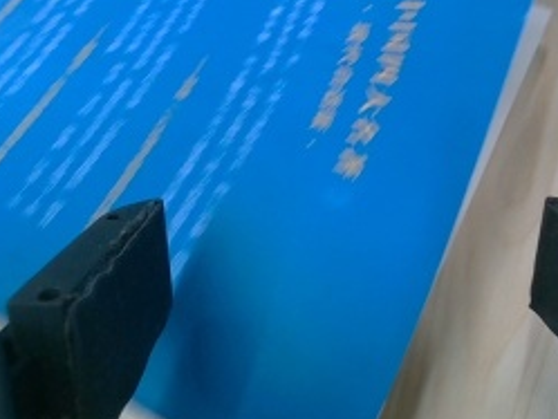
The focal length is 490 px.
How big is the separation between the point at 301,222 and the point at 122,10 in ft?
0.36

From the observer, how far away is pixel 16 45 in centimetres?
16.1

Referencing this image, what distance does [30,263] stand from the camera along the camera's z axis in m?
0.12

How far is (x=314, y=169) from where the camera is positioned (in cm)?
10.5

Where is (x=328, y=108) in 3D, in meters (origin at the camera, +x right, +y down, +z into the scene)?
(0.012, -0.024, 0.113)

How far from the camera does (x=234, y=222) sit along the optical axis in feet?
0.34

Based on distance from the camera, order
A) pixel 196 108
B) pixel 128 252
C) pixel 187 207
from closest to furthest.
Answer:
pixel 128 252
pixel 187 207
pixel 196 108

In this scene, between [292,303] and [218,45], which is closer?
[292,303]

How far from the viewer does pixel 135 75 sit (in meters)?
0.15

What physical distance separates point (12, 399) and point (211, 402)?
0.04 metres

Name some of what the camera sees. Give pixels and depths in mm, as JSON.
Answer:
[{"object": "cover", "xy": [200, 128], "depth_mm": 123}]

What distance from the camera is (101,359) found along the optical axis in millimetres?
67

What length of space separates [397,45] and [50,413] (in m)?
0.12

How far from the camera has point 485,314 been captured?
134 mm

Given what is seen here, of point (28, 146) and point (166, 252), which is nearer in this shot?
point (166, 252)

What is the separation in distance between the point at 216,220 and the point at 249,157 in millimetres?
16

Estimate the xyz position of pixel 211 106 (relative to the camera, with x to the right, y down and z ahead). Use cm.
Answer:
(-1.7, -2.6, 12.4)

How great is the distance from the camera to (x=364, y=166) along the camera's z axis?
0.10 metres
